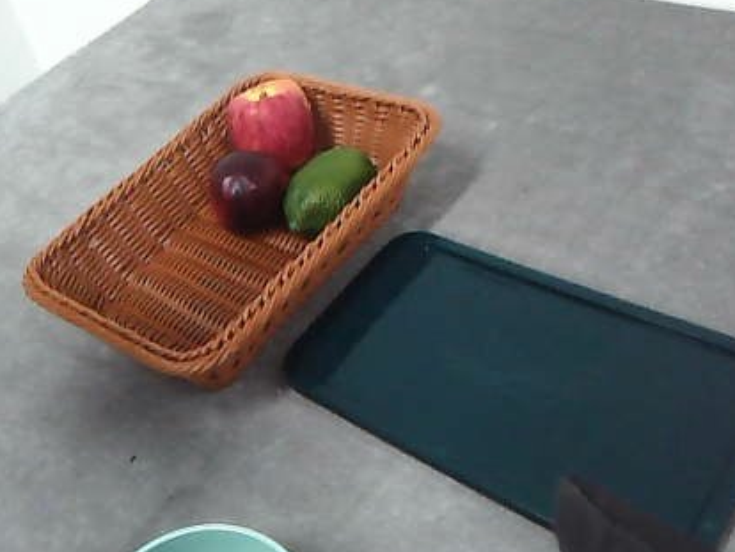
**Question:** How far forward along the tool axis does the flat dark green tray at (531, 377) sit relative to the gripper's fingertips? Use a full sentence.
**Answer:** To be level with the flat dark green tray at (531, 377), the gripper must still advance 334 mm.

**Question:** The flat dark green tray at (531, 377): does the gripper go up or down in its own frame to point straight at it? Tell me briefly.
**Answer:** The gripper should go down.

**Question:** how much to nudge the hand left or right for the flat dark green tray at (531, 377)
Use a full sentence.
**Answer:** Centering the tool tip on the flat dark green tray at (531, 377) calls for a sideways translation of 163 mm to the right.

